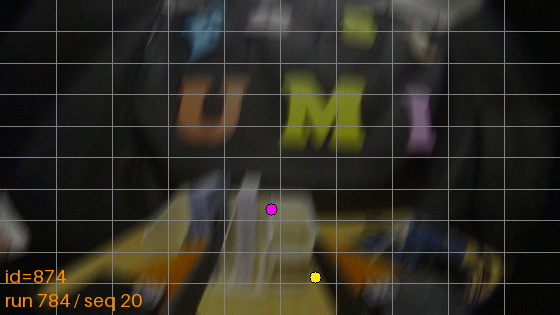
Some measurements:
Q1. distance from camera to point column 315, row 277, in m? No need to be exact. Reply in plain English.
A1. Maybe 0.38 m.

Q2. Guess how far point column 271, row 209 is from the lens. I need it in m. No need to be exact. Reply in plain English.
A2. About 0.45 m.

